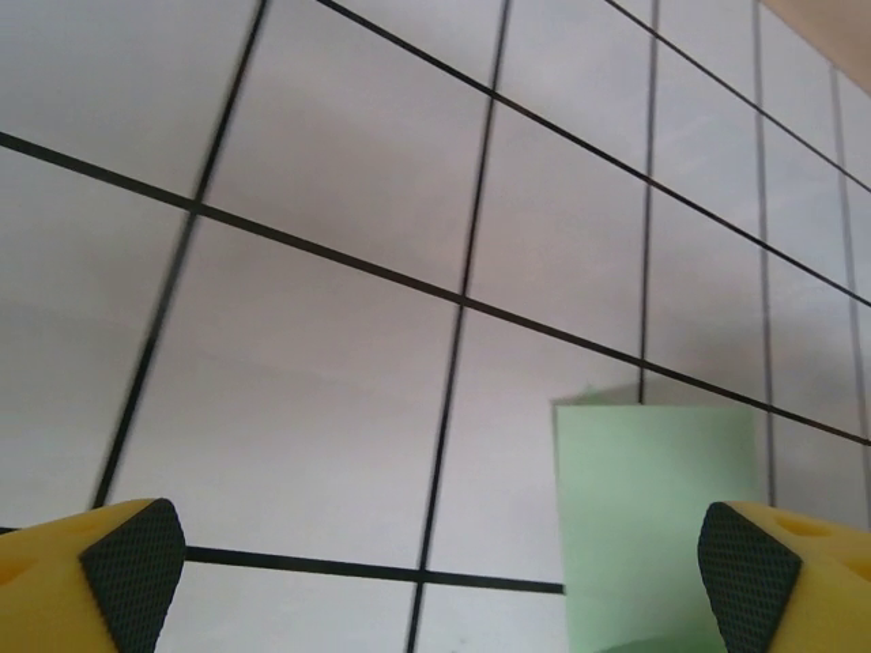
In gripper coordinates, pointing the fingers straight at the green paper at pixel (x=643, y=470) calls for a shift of 0.091 m to the right and 0.089 m down.
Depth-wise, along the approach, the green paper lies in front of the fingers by 0.117 m.
